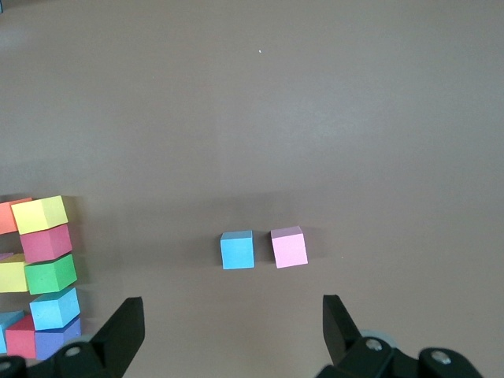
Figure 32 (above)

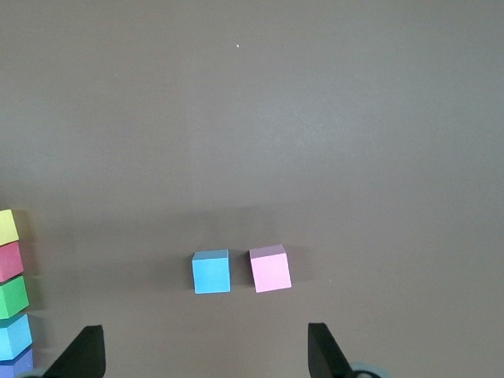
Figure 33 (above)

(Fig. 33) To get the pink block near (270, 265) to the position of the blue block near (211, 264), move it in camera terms 3.9 in left, 0.0 in up and 0.2 in forward.
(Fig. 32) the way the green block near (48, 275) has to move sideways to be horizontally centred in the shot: right.
